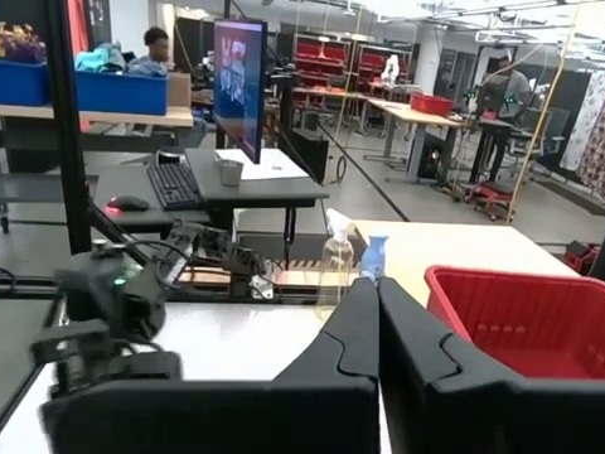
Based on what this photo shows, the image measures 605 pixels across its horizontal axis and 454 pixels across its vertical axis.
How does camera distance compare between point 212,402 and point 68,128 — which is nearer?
point 212,402

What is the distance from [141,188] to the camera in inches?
63.58

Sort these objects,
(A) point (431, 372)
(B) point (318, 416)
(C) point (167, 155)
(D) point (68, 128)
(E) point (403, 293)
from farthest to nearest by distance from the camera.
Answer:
(C) point (167, 155)
(D) point (68, 128)
(E) point (403, 293)
(A) point (431, 372)
(B) point (318, 416)

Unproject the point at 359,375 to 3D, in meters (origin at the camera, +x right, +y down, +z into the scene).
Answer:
(0.008, 0.022, 0.059)

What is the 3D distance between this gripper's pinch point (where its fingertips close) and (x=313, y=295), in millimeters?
1032

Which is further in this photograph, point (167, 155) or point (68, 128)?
point (167, 155)

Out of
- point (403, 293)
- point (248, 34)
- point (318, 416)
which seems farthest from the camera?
point (248, 34)

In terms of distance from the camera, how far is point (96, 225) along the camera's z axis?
946 mm

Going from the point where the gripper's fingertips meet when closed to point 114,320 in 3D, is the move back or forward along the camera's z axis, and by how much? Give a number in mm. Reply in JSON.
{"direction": "forward", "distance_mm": 331}

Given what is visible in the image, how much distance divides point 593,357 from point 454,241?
29.65 inches

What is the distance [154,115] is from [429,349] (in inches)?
101.26

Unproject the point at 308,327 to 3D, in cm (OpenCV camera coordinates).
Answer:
(1.6, 24.8, 100.6)

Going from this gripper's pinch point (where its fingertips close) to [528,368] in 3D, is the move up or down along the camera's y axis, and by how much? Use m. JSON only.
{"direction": "down", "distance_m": 0.294}

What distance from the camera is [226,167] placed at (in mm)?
1453

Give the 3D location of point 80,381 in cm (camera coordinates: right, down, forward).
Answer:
(-20.2, 14.1, 38.3)

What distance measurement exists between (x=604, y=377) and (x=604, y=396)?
1027mm

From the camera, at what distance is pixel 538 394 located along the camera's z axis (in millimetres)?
33

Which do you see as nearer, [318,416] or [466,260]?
[318,416]

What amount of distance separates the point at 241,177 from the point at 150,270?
0.958 meters

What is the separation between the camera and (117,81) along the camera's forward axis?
225.5 cm

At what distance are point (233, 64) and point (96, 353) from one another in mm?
1297

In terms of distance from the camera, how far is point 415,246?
4.844ft

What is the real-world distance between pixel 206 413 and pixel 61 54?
94.3 cm

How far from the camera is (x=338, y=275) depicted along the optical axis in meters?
1.000

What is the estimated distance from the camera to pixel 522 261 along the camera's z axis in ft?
4.782

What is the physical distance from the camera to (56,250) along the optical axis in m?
2.955

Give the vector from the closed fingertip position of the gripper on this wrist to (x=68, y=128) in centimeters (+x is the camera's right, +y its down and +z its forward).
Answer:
(-48.5, -21.7, 73.9)
